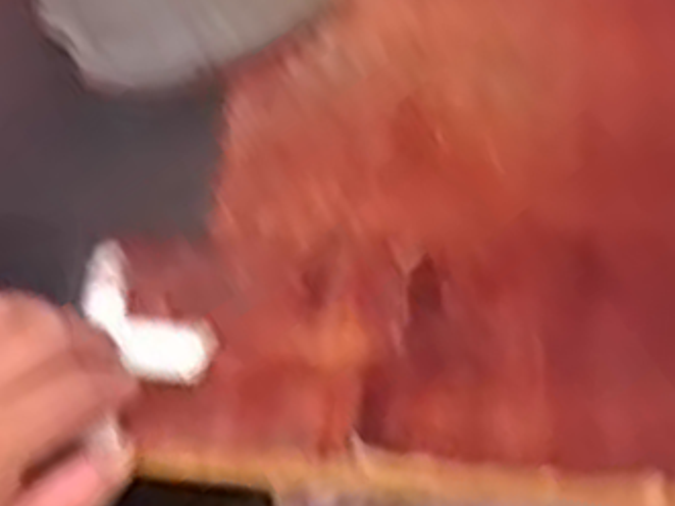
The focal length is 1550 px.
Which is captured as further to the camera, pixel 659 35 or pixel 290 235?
pixel 659 35

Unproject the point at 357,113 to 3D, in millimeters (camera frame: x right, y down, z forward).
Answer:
(9, -63, 698)

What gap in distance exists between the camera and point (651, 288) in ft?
2.025

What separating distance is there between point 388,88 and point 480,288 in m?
0.126

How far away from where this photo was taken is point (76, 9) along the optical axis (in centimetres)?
67.8

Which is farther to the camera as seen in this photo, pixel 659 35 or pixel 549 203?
pixel 659 35

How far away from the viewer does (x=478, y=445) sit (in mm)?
567

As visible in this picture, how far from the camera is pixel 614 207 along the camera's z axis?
0.651 m

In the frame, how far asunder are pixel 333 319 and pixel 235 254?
53 mm

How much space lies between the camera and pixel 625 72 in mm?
711

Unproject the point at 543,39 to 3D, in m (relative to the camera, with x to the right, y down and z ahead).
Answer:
(0.098, -0.101, 0.729)

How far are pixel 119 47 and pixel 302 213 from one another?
0.107 meters

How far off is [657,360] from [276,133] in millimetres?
200

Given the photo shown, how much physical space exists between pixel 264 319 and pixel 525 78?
180 millimetres

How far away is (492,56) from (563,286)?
14.7 centimetres

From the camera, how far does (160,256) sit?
2.076 ft

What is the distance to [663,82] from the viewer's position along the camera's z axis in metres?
0.702

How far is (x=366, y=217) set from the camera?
0.639 metres

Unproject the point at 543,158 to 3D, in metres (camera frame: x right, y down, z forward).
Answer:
(0.090, -0.041, 0.671)

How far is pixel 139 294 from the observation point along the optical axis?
0.625 m
